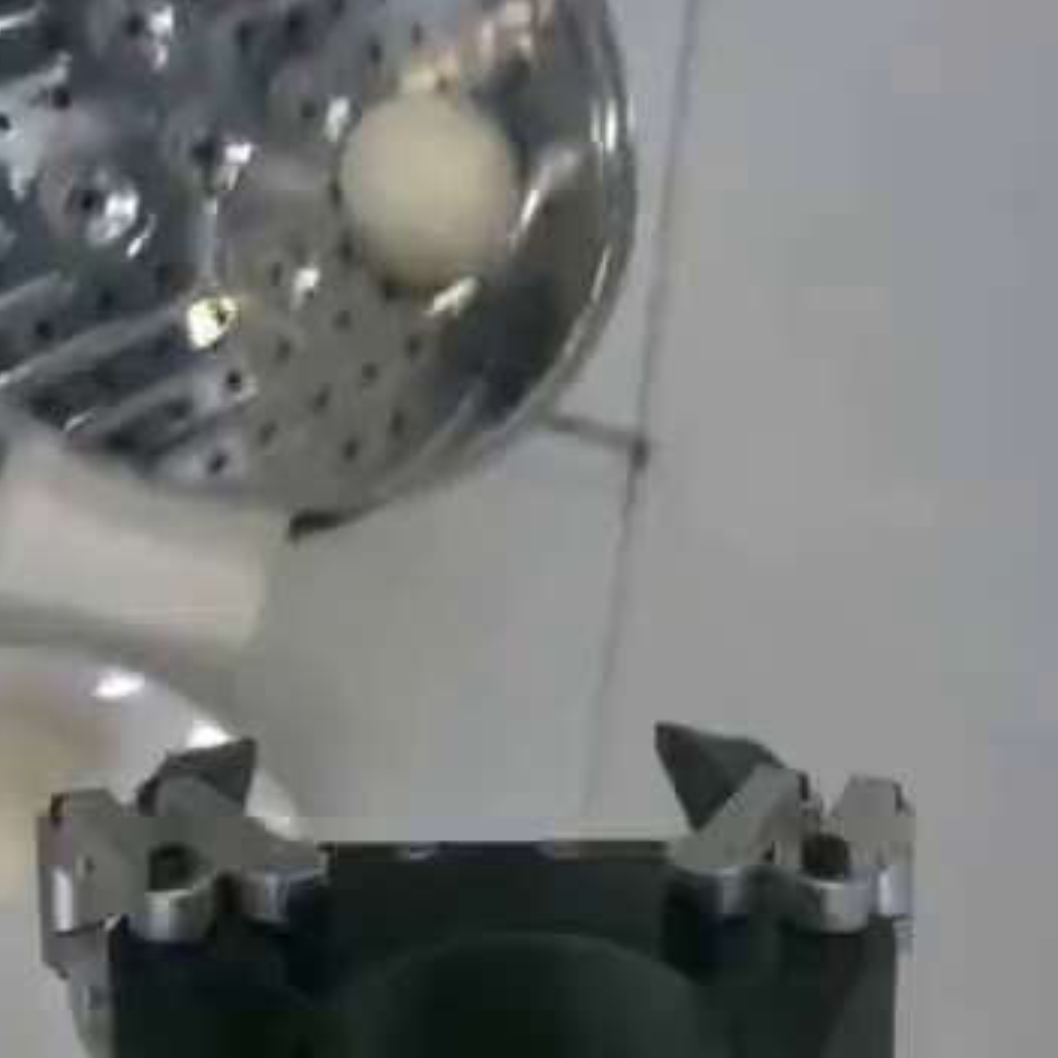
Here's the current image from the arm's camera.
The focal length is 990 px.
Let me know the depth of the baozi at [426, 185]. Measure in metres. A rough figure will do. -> It's 0.37 m away.
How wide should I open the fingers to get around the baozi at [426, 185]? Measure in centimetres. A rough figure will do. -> Probably around 7 cm.
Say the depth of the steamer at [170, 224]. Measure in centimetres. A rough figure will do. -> It's roughly 36 cm from the lens.
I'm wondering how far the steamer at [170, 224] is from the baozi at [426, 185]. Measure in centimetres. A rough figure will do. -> Roughly 10 cm in a straight line.
